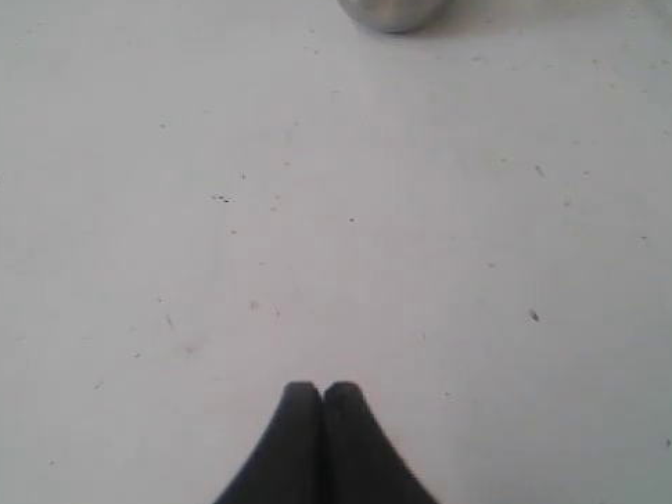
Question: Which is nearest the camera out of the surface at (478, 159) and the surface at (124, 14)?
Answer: the surface at (478, 159)

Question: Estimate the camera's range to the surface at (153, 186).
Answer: 320 mm

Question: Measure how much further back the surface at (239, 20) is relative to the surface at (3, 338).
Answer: 144 mm

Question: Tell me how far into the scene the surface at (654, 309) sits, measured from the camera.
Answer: 245 mm

